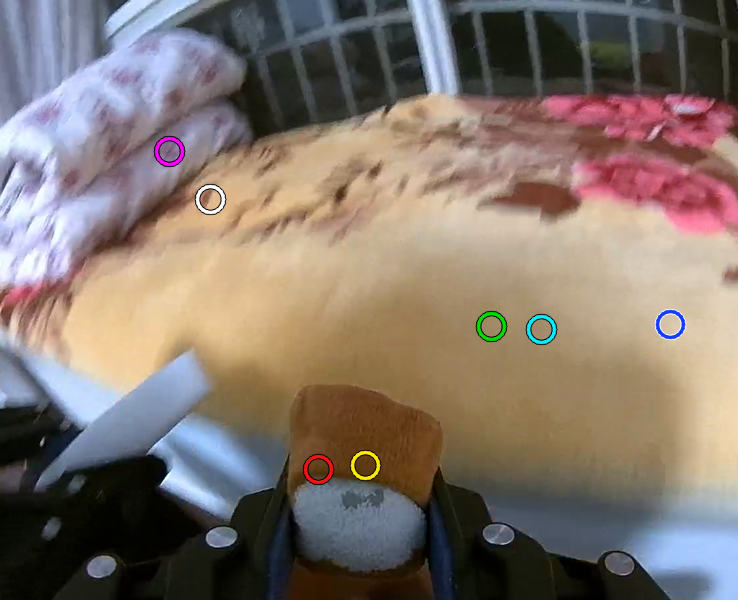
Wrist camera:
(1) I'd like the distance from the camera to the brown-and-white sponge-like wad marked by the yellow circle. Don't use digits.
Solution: eighty-four millimetres
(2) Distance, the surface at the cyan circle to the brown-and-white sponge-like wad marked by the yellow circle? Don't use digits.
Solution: one hundred thirty-eight millimetres
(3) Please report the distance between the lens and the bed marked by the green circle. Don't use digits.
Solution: one hundred ninety-seven millimetres
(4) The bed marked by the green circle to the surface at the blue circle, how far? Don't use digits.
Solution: ninety-nine millimetres
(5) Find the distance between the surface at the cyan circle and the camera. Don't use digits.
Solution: one hundred eighty-eight millimetres
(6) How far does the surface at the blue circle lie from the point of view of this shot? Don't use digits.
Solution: one hundred sixty-eight millimetres
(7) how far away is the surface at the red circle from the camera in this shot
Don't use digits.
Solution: eighty-four millimetres
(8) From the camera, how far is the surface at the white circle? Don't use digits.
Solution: five hundred sixty-one millimetres
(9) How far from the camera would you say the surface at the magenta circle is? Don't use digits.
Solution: six hundred forty-five millimetres
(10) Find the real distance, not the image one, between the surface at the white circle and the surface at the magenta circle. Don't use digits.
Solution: one hundred ninety-six millimetres
